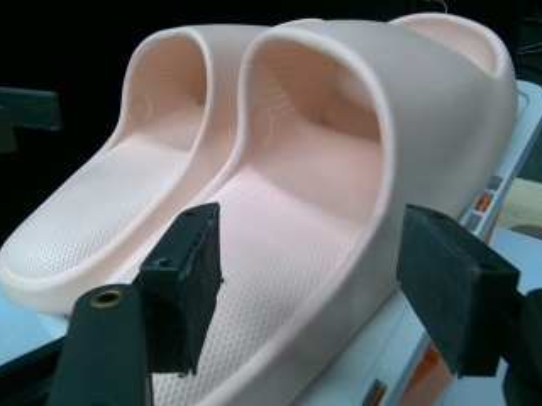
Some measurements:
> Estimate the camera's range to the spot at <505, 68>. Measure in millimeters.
172
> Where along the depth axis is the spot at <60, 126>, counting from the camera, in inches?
10
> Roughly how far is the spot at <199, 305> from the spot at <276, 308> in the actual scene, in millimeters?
48
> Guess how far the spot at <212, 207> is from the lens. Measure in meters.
0.10
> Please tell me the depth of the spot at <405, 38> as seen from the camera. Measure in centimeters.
15
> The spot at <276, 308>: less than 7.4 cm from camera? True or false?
false
